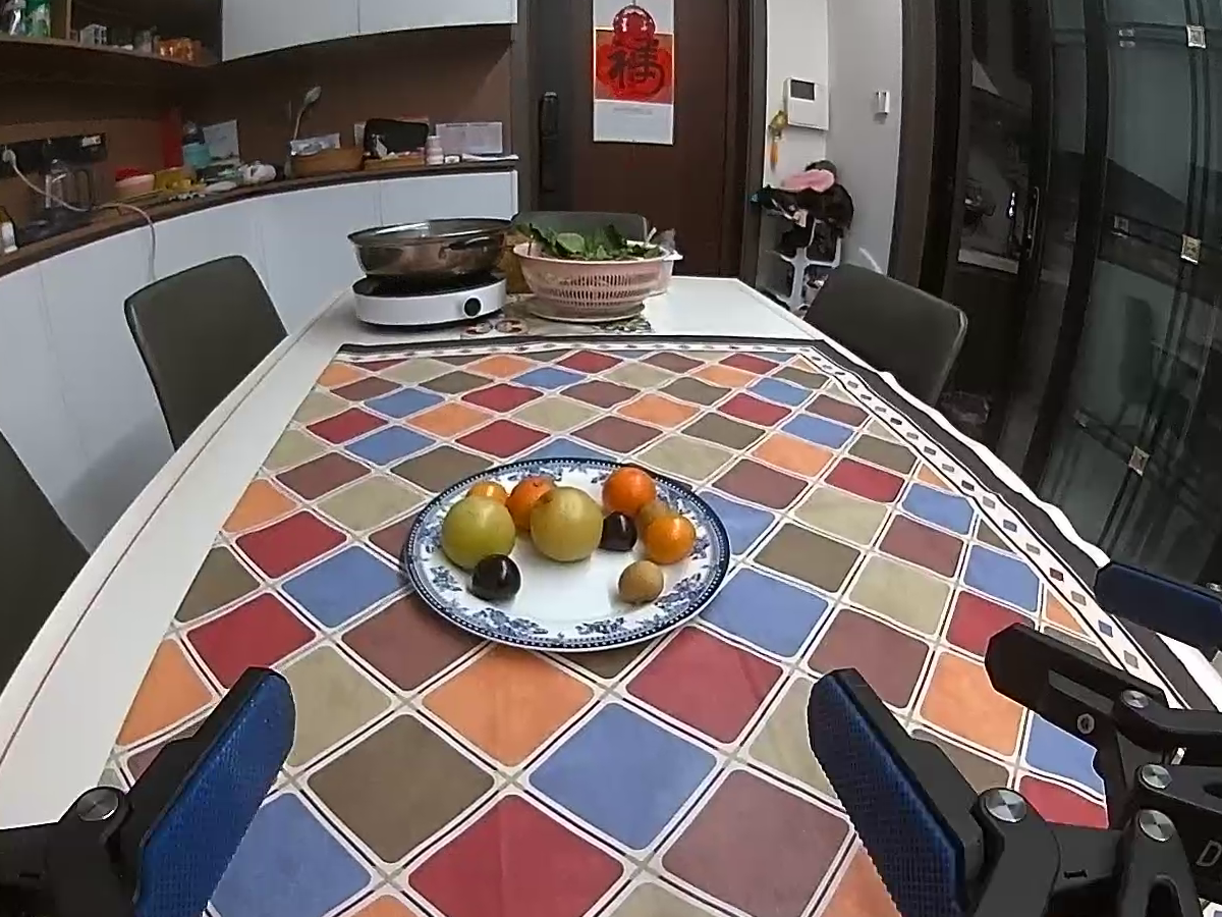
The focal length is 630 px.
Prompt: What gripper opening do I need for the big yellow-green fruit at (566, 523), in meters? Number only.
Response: 0.046

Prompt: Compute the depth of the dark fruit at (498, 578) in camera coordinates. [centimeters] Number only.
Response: 37.5

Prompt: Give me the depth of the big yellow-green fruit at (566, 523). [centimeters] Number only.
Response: 39.6

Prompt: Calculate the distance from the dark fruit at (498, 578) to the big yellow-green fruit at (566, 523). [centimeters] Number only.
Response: 5.7

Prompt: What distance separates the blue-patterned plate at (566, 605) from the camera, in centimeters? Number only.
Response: 37.9

